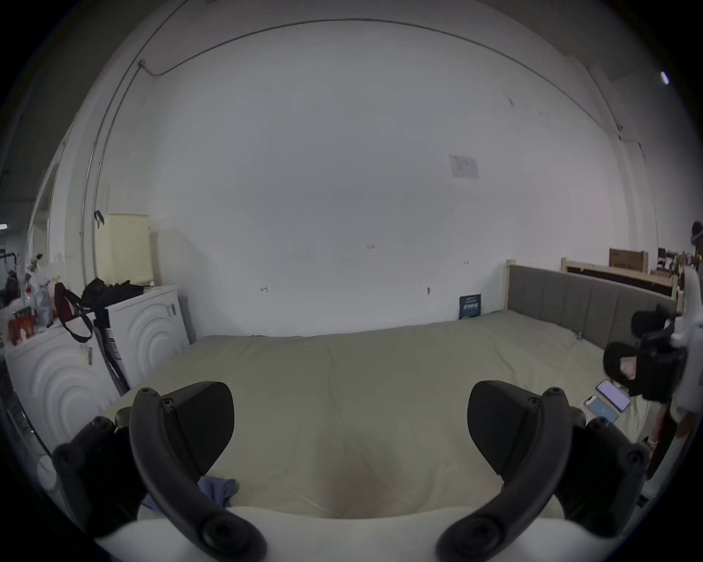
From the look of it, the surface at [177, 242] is 43.5 inches from the camera.
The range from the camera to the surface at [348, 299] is 47.7 inches.
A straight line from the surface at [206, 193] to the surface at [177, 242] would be 16.0 inches long.
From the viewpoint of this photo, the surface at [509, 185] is 45.2 inches away.
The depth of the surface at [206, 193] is 42.1 inches.
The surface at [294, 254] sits 45.7 inches from the camera.
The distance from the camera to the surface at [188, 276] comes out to 45.1 inches.
